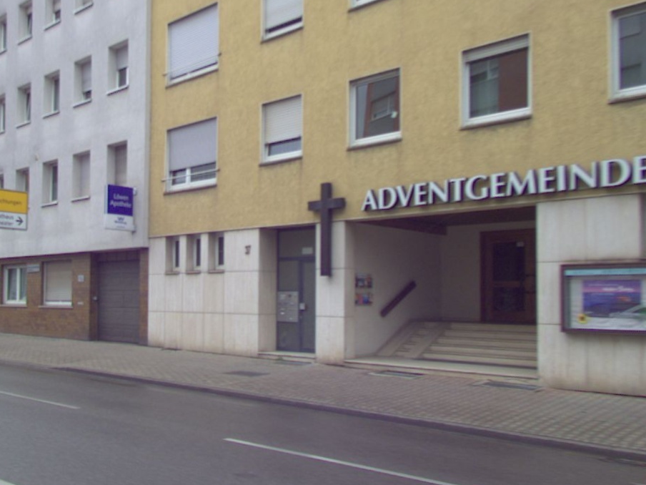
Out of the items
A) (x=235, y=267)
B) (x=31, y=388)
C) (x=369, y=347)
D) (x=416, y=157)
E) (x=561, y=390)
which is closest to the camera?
(x=31, y=388)

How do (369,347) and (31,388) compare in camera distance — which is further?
(369,347)

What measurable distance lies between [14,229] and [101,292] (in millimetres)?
3286

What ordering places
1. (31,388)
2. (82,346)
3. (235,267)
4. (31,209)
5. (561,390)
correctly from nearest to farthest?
1. (31,388)
2. (561,390)
3. (235,267)
4. (82,346)
5. (31,209)

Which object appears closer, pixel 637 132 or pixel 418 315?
pixel 637 132

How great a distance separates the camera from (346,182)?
50.9 feet

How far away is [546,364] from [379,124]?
6.21 m

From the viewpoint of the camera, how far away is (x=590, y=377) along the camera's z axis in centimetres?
1239

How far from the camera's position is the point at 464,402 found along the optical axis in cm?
1144

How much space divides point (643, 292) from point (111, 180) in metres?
14.3

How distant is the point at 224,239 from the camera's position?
709 inches

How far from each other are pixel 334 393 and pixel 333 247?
4.17m

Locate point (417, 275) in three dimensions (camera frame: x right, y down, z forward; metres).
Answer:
(2.22, 0.81, 18.18)

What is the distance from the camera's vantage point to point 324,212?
1560 centimetres

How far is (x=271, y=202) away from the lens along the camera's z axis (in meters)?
16.8

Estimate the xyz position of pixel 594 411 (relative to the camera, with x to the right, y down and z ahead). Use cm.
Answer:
(370, 231, 1087)

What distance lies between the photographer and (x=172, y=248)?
19.2 metres

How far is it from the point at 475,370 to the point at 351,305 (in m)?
2.94

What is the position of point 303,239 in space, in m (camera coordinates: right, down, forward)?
(-0.51, -0.06, 17.03)

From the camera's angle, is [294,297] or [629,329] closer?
[629,329]

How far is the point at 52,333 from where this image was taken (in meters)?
22.3

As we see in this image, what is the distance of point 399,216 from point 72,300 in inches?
473

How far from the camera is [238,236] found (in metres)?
17.4
